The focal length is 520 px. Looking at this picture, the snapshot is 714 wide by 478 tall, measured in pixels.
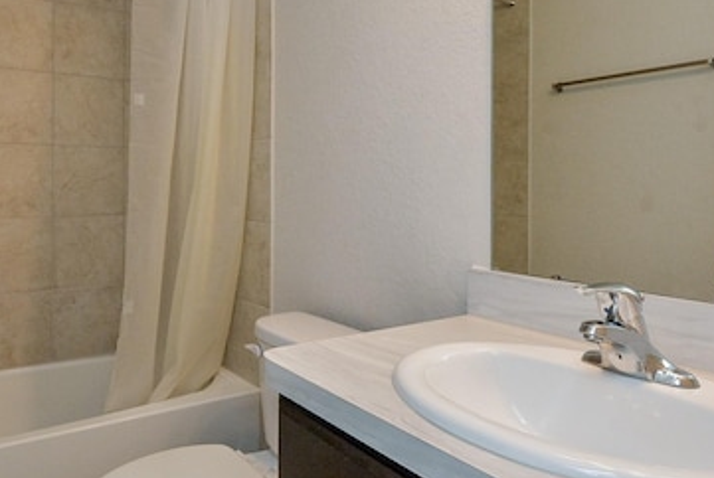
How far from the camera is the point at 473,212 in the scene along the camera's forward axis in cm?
117

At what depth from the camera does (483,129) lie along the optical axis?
1.14 m

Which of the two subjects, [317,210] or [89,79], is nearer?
[317,210]

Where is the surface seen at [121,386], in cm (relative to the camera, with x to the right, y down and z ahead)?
(-80, 49, 168)

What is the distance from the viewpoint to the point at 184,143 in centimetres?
170

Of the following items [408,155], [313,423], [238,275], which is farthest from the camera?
[238,275]

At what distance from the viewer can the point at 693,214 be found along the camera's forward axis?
3.04 ft

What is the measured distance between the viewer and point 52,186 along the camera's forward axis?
190 centimetres

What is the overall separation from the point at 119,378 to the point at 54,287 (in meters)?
0.58

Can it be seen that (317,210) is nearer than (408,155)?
No

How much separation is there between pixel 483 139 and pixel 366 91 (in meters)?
0.38

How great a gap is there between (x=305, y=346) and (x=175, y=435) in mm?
1020

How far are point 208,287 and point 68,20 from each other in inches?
48.6

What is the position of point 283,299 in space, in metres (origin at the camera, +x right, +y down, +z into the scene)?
(-0.26, 0.20, 1.74)

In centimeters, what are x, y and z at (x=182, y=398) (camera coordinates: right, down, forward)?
(-58, 52, 167)

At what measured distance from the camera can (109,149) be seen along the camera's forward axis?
80.4 inches

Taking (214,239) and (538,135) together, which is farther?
(214,239)

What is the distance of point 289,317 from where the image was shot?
4.96 ft

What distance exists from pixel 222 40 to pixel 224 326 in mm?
1019

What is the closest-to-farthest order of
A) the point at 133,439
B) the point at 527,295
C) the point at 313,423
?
1. the point at 313,423
2. the point at 527,295
3. the point at 133,439

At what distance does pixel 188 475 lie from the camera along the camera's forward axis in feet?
3.96

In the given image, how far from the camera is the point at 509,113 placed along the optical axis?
3.69 ft

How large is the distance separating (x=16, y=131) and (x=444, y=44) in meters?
1.63
